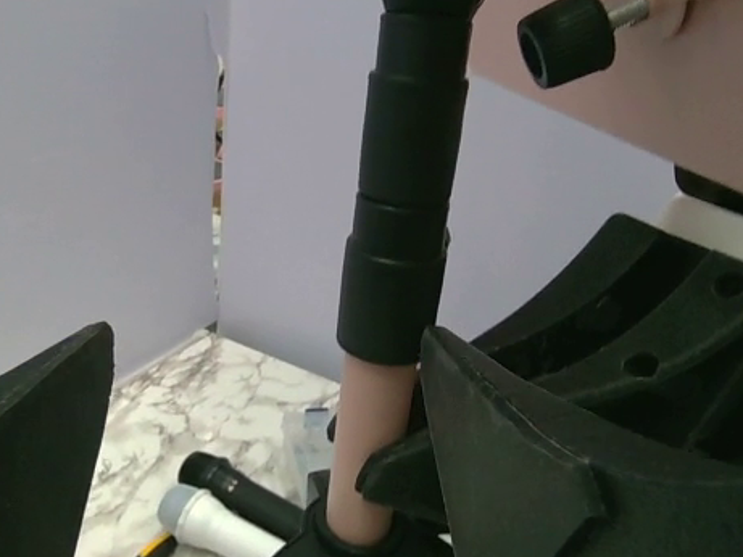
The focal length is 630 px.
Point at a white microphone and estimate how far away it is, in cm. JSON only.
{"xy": [194, 514], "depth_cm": 55.4}
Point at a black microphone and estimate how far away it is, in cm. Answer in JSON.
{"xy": [253, 503], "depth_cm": 57.8}
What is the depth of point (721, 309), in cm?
16.6
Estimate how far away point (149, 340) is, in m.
0.854
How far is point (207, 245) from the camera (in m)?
0.921
